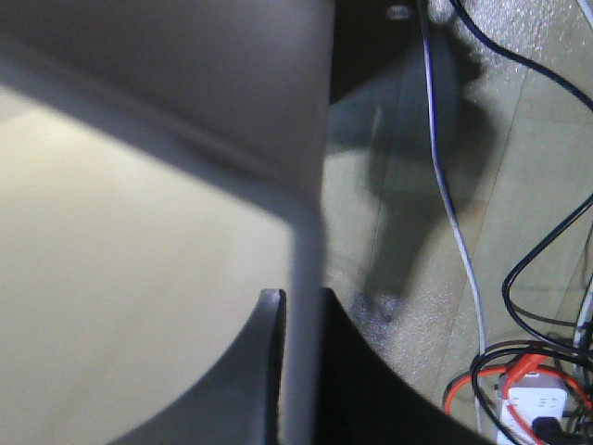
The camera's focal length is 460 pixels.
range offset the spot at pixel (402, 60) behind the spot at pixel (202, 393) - 16.6 inches
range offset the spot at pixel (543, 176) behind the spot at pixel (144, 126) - 15.2 inches
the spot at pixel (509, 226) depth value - 22.0 inches
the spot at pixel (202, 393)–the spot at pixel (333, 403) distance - 0.8 inches
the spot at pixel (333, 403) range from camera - 2.8 inches
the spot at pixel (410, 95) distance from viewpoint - 20.0 inches
